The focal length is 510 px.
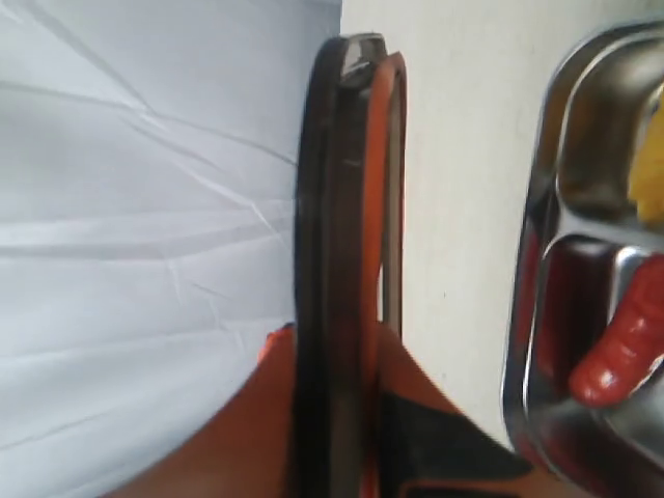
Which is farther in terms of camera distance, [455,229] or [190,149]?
[190,149]

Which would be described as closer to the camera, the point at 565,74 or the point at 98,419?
the point at 565,74

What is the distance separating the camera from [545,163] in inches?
10.15

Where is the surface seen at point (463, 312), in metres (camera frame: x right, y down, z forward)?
(0.103, 0.067, 0.396)

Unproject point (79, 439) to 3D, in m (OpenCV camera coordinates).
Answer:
(-0.296, 0.252, 0.608)

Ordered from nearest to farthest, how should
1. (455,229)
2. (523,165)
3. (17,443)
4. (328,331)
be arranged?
(328,331) < (523,165) < (455,229) < (17,443)

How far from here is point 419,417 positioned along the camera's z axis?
0.077 meters

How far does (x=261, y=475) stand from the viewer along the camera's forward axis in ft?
0.203

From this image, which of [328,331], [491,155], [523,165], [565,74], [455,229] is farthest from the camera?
[455,229]

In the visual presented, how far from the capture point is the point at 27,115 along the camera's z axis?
0.519 metres

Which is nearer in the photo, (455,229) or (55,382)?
(455,229)

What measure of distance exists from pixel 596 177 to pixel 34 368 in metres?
0.584

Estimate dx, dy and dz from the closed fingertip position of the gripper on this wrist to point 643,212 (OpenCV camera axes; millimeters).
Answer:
(133, -38, 102)

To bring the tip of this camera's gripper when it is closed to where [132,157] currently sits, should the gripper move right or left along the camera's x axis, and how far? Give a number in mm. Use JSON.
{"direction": "left", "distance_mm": 223}

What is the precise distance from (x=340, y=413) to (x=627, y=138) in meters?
0.242

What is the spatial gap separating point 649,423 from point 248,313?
1.595 feet

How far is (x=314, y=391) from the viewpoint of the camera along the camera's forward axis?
83 mm

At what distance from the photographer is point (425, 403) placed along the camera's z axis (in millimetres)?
81

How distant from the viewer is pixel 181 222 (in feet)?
2.014

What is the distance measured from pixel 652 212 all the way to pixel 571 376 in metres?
0.107

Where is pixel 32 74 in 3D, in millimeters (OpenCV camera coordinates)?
(-296, -151, 513)

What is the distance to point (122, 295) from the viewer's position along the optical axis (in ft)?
1.969

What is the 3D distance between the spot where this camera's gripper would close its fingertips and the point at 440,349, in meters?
0.322

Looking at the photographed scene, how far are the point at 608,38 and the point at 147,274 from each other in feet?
1.739

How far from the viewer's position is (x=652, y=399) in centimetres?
26.6

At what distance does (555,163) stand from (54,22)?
19.33 inches

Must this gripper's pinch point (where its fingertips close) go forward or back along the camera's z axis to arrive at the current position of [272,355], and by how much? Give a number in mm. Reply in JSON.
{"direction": "back", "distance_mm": 21}
